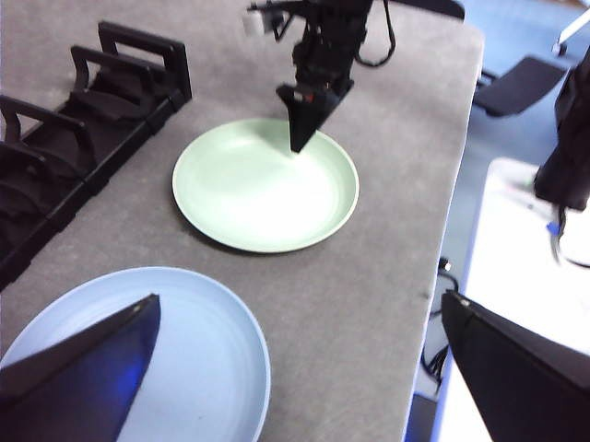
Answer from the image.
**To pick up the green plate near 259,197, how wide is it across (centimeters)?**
20.2 cm.

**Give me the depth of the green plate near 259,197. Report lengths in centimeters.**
46.5 cm.

